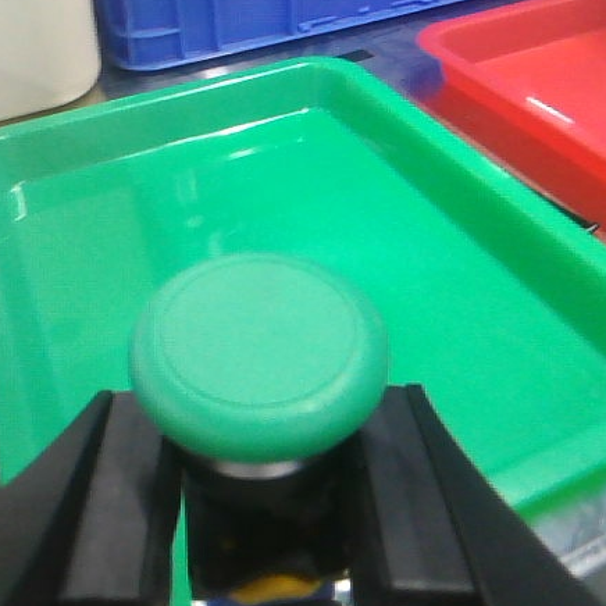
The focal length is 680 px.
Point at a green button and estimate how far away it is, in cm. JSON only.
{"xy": [257, 352], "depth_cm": 9.0}
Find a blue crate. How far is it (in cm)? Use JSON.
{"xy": [168, 11], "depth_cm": 50.5}
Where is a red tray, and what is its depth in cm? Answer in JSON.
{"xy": [588, 88], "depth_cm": 47.5}
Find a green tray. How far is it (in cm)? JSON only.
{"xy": [555, 359], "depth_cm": 29.0}
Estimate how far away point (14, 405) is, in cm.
25.1
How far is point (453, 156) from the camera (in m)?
0.363
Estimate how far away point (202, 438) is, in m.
0.085
